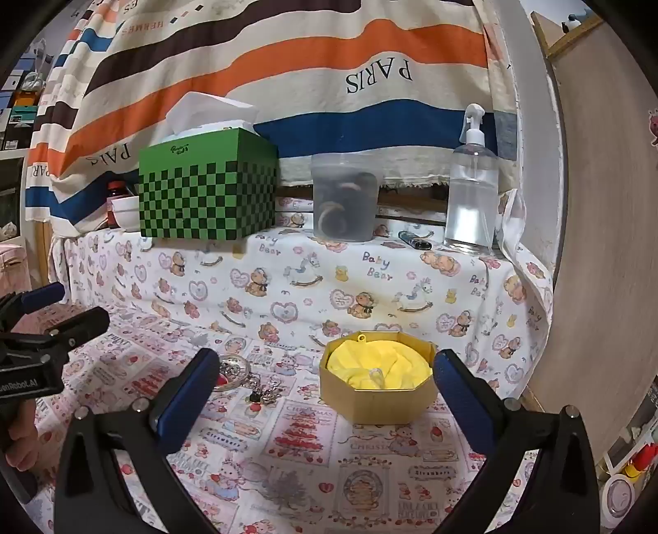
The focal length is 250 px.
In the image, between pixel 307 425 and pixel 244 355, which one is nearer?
pixel 307 425

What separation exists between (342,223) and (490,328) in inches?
8.61

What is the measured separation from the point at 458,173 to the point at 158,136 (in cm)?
50.6

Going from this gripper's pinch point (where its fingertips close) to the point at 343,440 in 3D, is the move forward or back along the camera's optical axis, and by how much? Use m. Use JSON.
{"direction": "forward", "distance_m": 0.050}

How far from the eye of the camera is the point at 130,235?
1.073 feet

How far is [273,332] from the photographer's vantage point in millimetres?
325

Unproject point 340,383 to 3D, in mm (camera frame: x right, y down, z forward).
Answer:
(11, 91, 201)

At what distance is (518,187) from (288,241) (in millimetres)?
311

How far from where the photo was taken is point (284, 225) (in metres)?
0.388

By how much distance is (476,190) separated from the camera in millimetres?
271

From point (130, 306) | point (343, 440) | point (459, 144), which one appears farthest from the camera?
point (130, 306)

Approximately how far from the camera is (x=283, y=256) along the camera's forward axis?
0.959 ft

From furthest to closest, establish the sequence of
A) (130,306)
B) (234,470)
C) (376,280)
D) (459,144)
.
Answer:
(130,306)
(459,144)
(376,280)
(234,470)

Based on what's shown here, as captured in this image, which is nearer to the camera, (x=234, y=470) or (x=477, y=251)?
(x=234, y=470)

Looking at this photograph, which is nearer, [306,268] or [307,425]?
[307,425]

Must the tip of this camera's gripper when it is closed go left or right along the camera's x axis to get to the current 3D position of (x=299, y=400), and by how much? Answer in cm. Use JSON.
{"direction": "left", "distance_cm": 2.9}

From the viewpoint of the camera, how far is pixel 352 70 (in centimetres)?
28.3

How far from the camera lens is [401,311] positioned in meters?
0.280

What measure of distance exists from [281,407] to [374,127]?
352 mm

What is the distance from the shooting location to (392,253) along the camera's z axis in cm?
27.1

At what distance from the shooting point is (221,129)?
0.870ft

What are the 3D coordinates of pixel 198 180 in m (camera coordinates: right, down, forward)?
(-0.152, -0.114, 0.254)

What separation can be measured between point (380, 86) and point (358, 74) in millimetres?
61

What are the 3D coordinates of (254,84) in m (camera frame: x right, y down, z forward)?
(-0.114, -0.304, 0.298)

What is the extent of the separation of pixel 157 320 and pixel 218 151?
27.6cm

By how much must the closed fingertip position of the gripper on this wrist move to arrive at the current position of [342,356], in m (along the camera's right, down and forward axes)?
(0.016, 0.049, 0.133)

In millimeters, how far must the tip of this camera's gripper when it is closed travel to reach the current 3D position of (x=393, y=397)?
97
